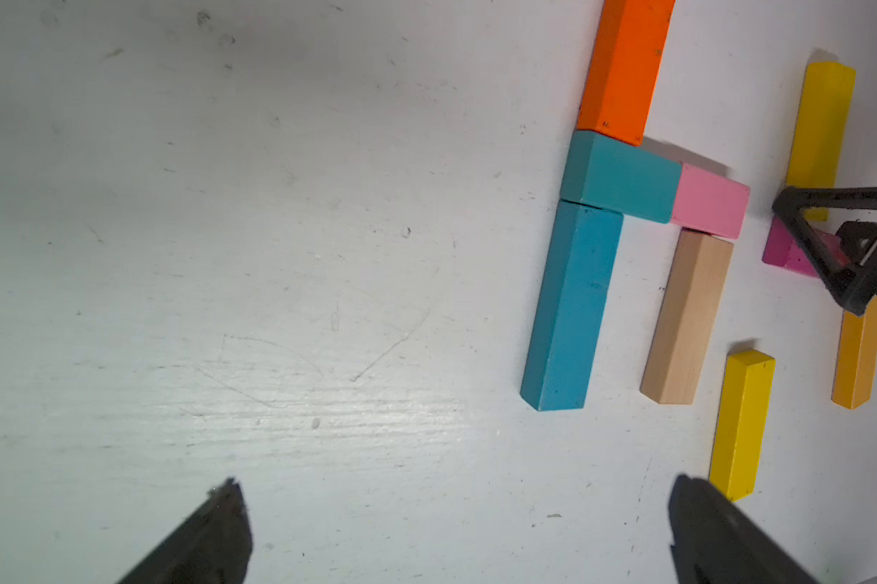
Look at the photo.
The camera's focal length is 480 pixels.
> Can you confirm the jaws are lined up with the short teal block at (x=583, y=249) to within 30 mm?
no
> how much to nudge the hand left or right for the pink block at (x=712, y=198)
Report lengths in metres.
It comes to 0.127 m to the right.
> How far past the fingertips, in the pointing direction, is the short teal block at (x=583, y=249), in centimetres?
About 12.7 cm.
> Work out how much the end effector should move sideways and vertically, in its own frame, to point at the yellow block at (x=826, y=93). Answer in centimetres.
It's 21.7 cm to the right and 2.7 cm up.
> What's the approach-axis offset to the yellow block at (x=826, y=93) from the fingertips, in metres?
Around 0.233 m forward.
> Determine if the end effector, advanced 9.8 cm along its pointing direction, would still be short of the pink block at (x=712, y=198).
yes
